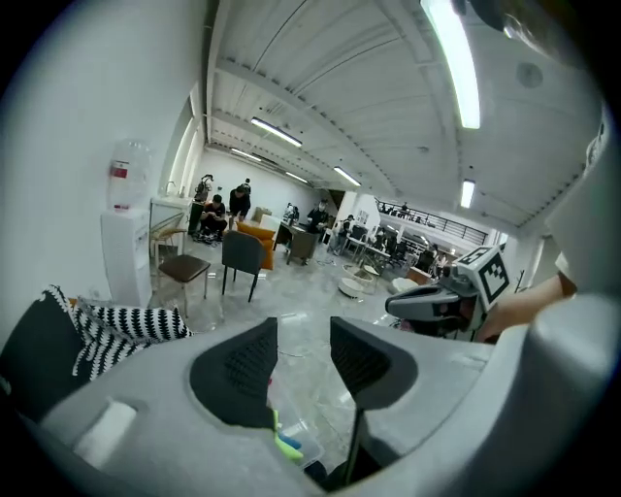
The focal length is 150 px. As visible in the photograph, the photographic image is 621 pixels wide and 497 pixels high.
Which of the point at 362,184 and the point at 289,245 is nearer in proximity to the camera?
the point at 289,245

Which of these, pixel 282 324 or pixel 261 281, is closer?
pixel 282 324

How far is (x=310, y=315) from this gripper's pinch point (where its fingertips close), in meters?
1.843

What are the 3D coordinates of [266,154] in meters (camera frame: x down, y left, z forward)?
(-3.288, 1.573, 4.718)

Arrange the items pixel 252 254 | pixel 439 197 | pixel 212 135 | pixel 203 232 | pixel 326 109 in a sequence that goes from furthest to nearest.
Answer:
pixel 212 135, pixel 439 197, pixel 203 232, pixel 326 109, pixel 252 254

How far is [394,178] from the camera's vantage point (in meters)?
3.567

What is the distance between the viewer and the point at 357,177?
15.100 ft

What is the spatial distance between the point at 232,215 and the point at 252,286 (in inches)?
102.76

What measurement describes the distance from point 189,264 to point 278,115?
3.229 meters

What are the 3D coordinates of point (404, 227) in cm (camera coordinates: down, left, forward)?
(-60.4, -324.2, 451.1)

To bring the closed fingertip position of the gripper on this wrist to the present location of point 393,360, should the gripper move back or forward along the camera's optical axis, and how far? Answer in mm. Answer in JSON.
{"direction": "back", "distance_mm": 63}

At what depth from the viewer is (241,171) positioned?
190.27 inches

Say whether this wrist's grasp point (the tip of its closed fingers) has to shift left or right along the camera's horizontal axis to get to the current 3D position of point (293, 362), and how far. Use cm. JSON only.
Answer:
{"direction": "left", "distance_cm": 14.5}

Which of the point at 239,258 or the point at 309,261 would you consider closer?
the point at 239,258

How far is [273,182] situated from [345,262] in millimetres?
3942

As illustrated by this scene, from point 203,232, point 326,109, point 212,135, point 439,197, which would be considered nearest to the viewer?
point 326,109

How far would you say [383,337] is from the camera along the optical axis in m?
0.063

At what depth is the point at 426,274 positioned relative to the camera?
334.2 cm

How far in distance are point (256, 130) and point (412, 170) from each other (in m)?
3.949

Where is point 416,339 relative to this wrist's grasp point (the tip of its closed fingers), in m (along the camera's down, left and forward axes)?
(-0.010, -0.042, -0.058)

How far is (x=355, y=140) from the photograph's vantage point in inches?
102.77

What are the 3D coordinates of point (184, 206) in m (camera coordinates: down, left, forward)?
(-0.538, 1.722, 1.628)

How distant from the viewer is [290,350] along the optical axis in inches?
45.52

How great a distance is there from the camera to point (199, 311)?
1155 mm

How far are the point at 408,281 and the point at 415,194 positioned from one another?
2692 mm

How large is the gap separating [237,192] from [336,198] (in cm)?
359.7

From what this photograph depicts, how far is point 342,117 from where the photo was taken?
206.3 cm
